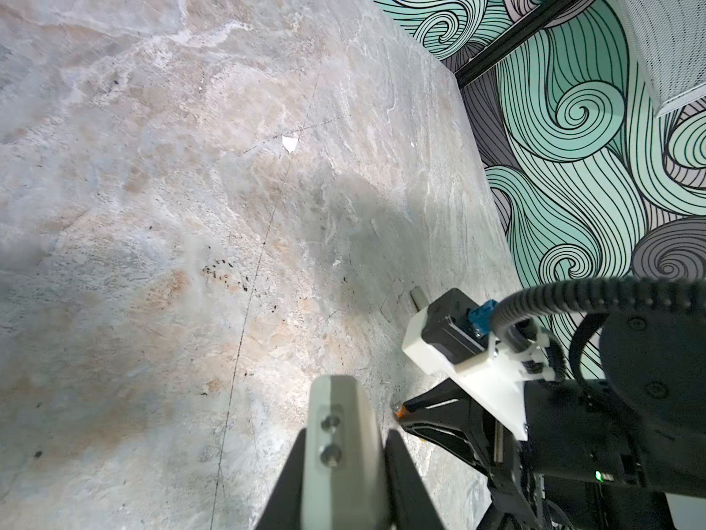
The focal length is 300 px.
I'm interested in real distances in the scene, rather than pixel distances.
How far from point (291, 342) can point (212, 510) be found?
10.1 centimetres

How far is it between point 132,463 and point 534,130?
33.32 inches

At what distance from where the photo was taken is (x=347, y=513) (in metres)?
0.059

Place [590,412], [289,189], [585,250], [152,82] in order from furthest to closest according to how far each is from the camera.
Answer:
[585,250] → [289,189] → [152,82] → [590,412]

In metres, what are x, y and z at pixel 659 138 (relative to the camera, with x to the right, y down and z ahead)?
(0.560, -0.215, 0.567)

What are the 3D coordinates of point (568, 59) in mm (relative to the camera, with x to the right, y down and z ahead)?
(451, -402, 647)

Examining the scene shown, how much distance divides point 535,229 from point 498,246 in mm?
153

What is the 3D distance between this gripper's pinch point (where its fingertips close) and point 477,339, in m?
0.113

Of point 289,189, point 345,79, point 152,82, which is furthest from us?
point 345,79

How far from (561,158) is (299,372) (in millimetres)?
723

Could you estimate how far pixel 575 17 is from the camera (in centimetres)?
63.7

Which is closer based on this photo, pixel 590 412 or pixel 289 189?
pixel 590 412

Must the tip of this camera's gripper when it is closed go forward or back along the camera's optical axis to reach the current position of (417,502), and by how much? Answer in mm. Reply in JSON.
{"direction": "back", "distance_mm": 28}

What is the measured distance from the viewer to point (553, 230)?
2.229ft

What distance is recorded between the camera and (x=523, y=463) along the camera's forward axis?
0.193 m

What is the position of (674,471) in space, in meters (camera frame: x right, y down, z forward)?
(0.155, 0.093, 0.145)

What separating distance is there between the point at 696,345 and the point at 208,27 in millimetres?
357

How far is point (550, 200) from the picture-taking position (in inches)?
26.83

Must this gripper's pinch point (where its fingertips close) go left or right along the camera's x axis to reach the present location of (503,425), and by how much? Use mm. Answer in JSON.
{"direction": "right", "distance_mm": 103}

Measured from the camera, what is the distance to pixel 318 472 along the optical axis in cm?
6.6

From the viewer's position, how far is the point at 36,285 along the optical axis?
0.442 feet

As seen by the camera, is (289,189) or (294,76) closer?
(289,189)

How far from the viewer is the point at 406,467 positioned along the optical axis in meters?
0.074

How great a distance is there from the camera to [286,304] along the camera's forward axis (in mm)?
227

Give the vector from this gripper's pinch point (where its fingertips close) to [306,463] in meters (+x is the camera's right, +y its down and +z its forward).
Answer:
(-0.007, -0.009, -0.024)

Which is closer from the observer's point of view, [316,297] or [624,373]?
[624,373]

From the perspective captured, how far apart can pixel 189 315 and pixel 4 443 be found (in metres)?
0.085
